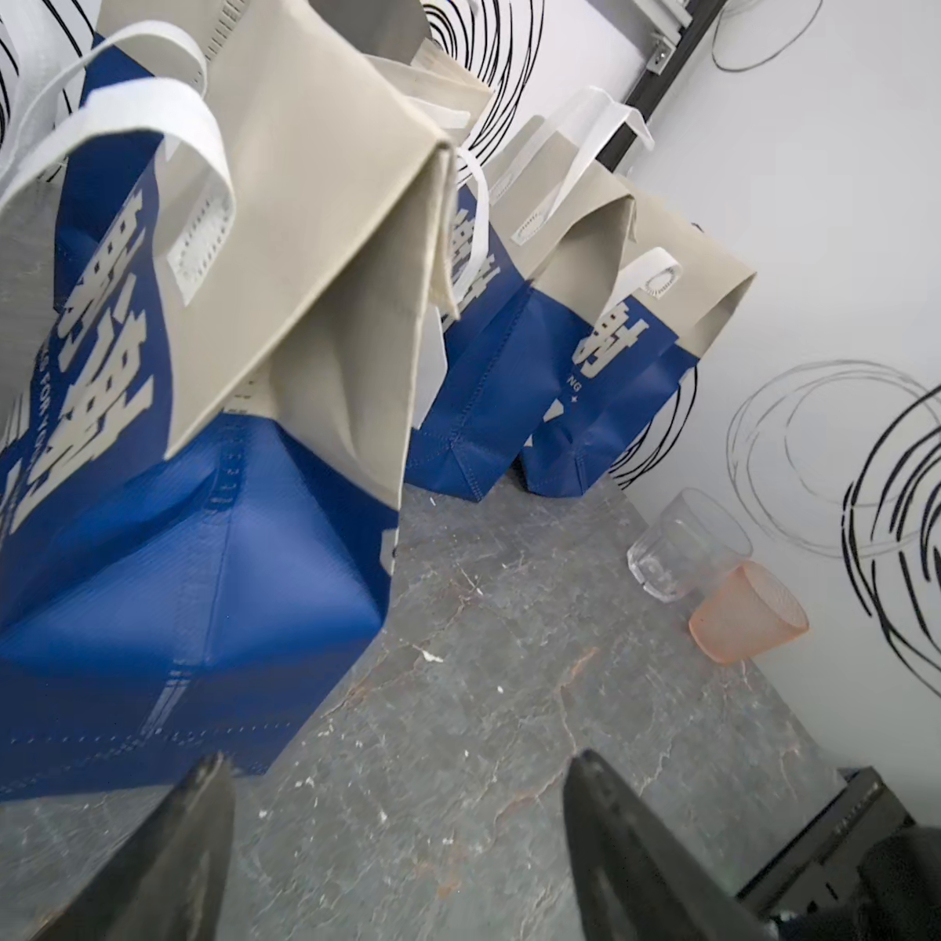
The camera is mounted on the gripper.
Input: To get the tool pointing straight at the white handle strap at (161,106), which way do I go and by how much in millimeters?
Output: left 53 millimeters / up 104 millimeters
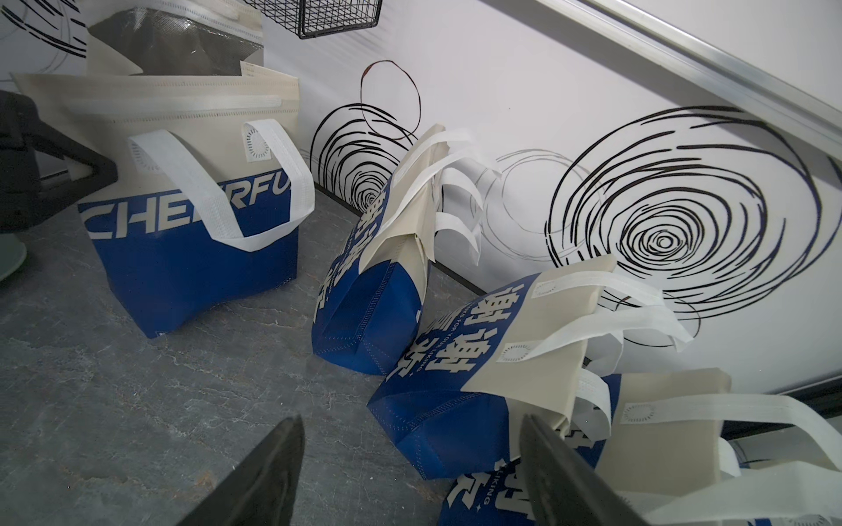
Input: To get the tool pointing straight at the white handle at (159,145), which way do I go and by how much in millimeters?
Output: left 212 millimeters / up 60 millimeters
